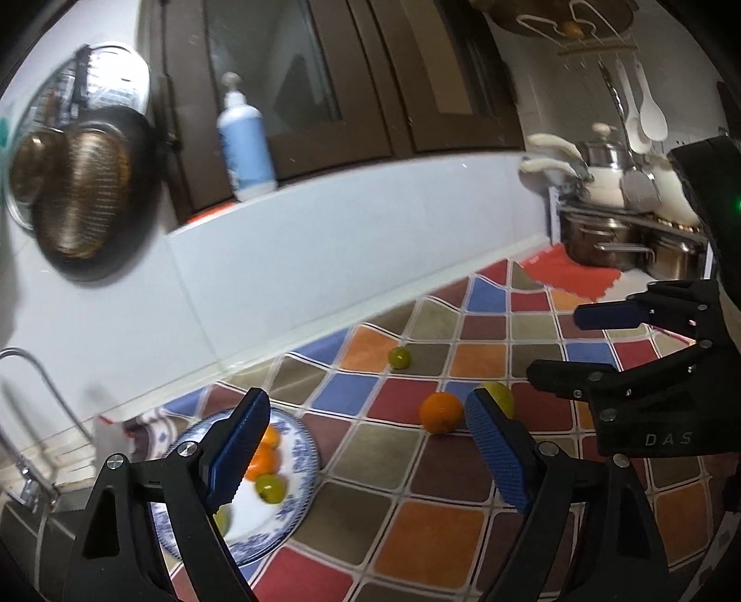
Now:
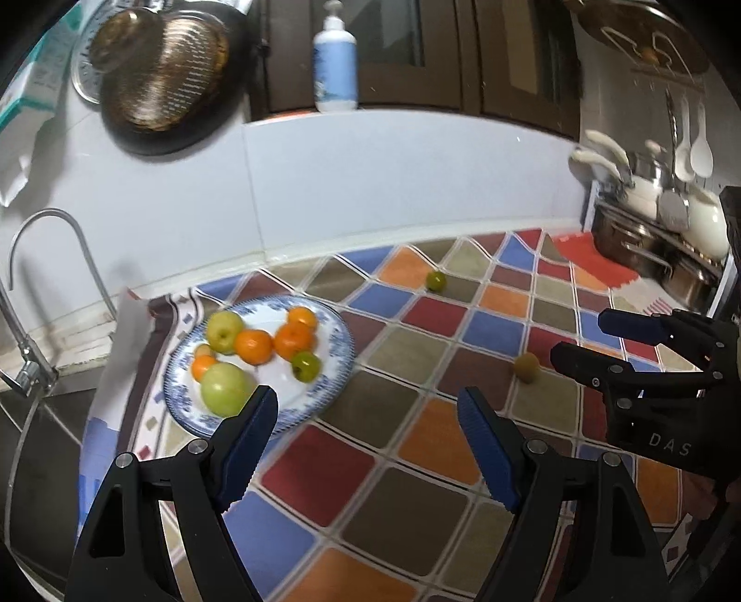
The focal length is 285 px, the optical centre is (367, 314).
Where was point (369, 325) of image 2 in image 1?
[333, 427]
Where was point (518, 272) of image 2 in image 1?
[491, 317]
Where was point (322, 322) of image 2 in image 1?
[284, 433]
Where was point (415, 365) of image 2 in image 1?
[385, 466]
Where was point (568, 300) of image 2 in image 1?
[551, 334]
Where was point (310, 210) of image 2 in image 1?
[252, 310]
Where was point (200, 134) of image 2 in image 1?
[126, 254]
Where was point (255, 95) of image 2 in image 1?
[177, 195]
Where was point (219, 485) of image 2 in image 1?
on the gripper
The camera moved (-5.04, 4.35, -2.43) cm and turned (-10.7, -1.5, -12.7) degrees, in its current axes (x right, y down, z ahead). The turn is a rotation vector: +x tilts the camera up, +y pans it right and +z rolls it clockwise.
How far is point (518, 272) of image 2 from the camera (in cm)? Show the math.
Same point in image 1: (491, 317)
Lens distortion: too large to triangulate
Depth by eye ≈ 42.6 cm
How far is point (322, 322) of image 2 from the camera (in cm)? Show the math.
Same point in image 1: (284, 433)
Lens distortion: too large to triangulate
Depth by eye ≈ 32.5 cm
